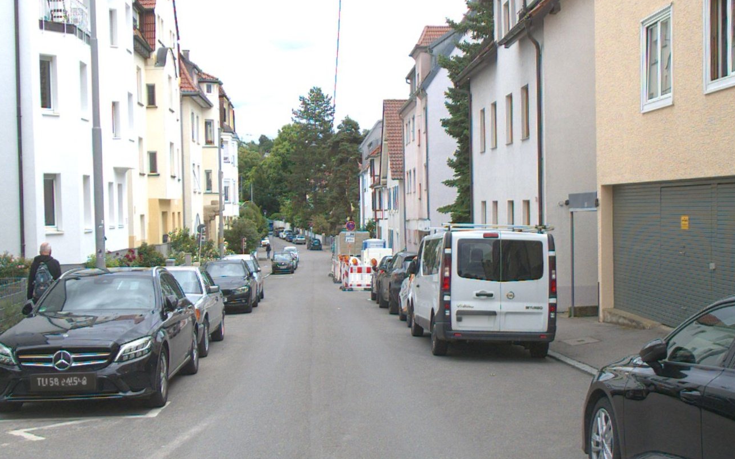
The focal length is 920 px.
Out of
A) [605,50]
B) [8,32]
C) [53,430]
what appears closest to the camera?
[53,430]

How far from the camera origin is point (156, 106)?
147ft

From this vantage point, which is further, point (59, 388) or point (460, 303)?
point (460, 303)

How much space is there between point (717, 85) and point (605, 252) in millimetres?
5943

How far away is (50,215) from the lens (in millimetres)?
28868

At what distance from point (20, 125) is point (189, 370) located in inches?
571

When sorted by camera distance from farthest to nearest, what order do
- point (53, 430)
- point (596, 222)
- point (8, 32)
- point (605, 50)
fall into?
point (8, 32)
point (596, 222)
point (605, 50)
point (53, 430)

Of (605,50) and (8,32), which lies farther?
(8,32)

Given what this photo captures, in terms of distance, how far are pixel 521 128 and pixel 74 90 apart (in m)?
12.6

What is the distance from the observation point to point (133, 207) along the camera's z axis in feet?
135

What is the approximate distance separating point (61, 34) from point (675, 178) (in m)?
17.6

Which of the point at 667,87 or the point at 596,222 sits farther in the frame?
the point at 596,222

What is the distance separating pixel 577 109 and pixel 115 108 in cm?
1892

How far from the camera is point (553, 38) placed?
22.5m

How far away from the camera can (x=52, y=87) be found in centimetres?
2891

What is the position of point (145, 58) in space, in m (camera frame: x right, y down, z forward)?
(-10.75, -7.91, 44.28)

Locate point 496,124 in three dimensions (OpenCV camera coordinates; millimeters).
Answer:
(4058, -3140, 29094)

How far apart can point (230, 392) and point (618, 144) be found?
9999 millimetres

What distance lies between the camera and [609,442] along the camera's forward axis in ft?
21.3

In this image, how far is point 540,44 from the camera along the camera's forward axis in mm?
22730

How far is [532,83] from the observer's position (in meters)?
23.9

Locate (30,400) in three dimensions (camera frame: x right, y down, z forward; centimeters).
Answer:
(-337, 164, 907)

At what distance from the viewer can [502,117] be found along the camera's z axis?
27.5m
